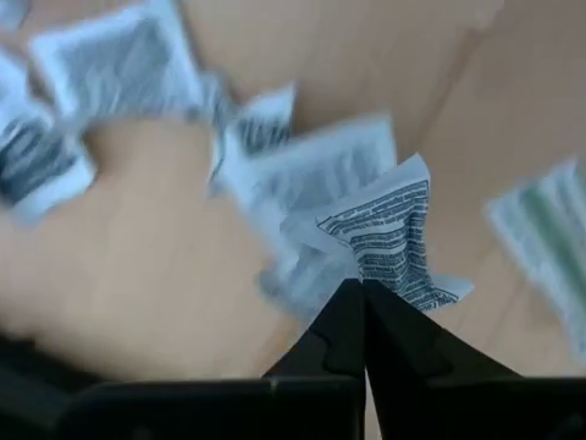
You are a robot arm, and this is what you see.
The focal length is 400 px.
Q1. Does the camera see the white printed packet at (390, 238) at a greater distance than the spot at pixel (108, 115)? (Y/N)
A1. N

